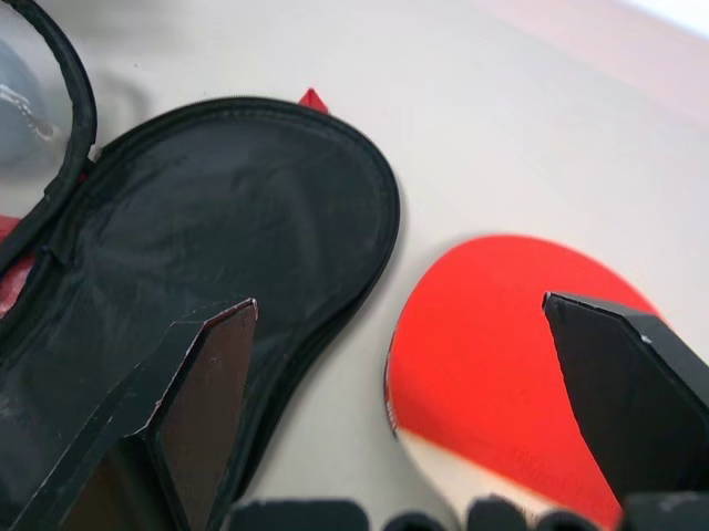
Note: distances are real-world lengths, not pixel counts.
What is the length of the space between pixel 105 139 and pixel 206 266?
0.393ft

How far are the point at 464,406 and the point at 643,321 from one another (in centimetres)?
12.5

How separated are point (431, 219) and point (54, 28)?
0.242 m

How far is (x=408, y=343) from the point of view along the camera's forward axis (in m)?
0.201

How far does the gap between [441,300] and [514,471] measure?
8.1 centimetres

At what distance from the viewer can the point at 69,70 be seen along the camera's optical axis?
241 mm

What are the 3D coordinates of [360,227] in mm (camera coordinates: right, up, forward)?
(5, 21, 243)

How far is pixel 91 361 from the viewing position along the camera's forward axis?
0.180 m

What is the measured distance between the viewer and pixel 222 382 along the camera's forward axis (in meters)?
0.079

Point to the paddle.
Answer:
(499, 366)

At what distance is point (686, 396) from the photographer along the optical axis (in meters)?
0.061

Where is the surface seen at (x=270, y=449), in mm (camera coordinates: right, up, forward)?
(-32, -75, 176)

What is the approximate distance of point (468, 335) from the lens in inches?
8.19

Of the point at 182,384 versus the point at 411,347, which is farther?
the point at 411,347

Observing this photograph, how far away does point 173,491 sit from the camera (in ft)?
0.197

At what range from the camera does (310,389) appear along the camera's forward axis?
193mm

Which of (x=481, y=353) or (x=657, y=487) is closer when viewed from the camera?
(x=657, y=487)

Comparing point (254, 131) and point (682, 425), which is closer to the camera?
point (682, 425)
